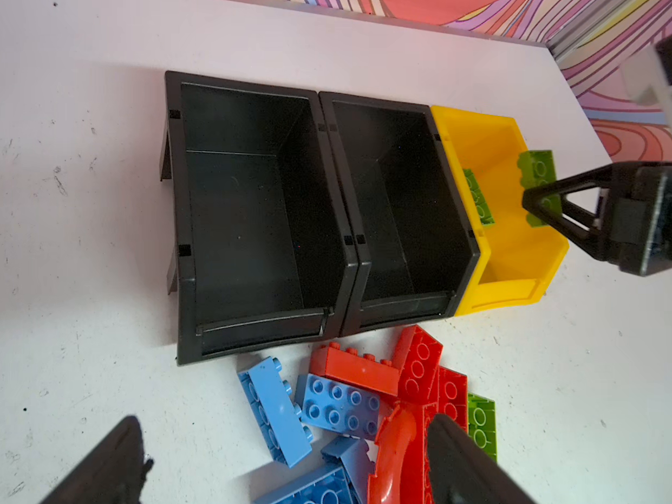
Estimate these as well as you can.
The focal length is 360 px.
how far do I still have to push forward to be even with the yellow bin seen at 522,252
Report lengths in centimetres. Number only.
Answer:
27.5
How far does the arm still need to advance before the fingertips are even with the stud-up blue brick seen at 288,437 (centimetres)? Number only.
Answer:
10.1
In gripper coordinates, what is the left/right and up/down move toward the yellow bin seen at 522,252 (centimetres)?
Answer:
right: 25.5, down: 10.6
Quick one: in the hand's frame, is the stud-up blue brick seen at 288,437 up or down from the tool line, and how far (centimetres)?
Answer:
down: 14.1
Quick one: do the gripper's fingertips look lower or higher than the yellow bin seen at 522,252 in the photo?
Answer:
lower
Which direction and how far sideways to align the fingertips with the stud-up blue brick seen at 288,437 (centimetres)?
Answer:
right: 0.3
